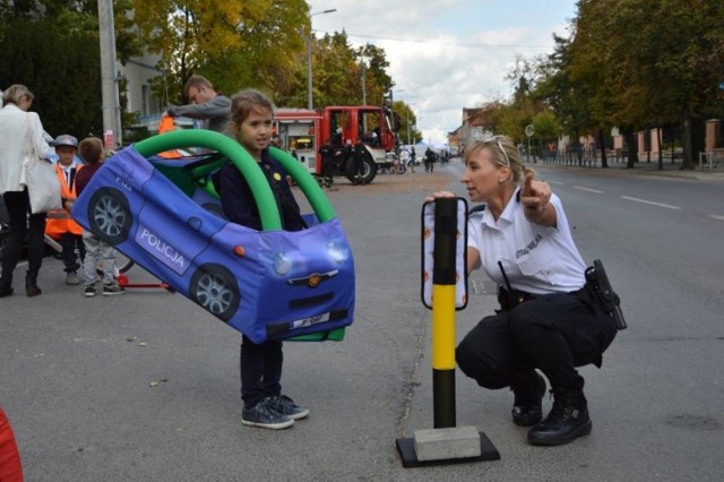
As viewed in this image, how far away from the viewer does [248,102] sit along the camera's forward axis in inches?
167

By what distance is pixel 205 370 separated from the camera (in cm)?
548

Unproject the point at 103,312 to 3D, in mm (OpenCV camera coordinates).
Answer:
(-2217, 616, 7492)

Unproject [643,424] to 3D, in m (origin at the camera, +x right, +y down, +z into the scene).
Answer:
(1.38, 0.90, 4.27)

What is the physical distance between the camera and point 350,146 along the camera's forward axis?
3278 centimetres

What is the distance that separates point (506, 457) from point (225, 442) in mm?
1307

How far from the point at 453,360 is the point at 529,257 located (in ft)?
2.03

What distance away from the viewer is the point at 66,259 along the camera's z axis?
30.0 feet

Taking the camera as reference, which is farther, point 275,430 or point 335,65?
point 335,65

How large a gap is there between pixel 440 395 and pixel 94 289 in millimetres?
5396

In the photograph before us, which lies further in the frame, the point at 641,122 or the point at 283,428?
the point at 641,122

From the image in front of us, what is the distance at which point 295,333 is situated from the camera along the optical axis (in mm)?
4055

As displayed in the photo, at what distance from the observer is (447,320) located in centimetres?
370

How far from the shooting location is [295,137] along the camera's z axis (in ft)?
112

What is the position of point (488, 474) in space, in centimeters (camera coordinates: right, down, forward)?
(53, 98, 366)

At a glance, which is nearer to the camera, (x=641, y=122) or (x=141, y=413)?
(x=141, y=413)

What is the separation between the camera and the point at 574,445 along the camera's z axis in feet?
13.2

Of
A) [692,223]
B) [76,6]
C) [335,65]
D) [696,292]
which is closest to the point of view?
[696,292]

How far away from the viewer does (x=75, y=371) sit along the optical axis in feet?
18.1

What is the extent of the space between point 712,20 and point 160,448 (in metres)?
36.8

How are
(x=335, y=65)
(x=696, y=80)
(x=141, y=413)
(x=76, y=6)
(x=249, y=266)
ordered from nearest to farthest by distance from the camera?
(x=249, y=266) → (x=141, y=413) → (x=76, y=6) → (x=696, y=80) → (x=335, y=65)

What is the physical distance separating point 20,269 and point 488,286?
552 centimetres

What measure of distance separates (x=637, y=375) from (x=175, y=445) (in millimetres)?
2755
